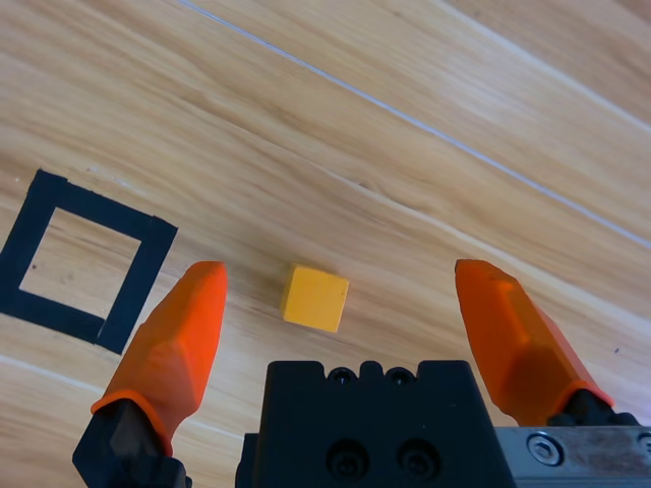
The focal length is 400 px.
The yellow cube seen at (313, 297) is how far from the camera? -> Depth: 27.2cm.
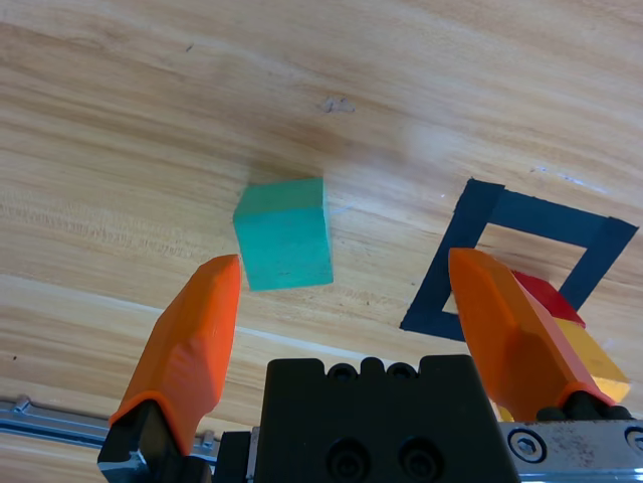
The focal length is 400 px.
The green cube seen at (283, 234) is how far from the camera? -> Depth: 17.5cm.
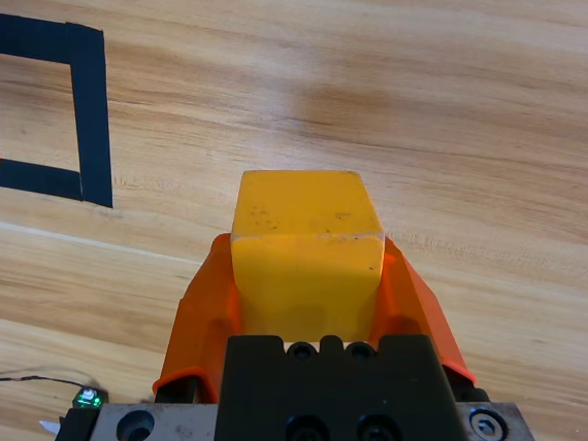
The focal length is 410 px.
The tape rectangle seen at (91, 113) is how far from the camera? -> Depth: 22.4cm.
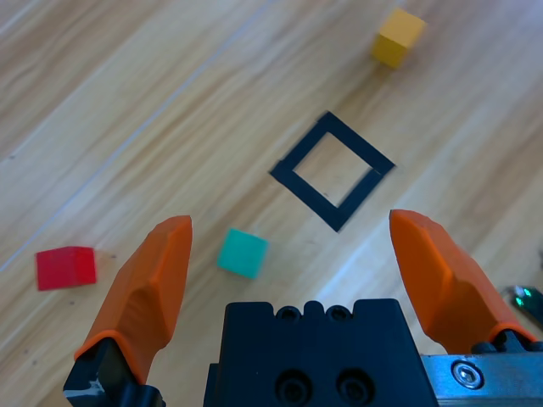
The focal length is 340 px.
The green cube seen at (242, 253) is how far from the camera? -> Depth: 32.5cm.
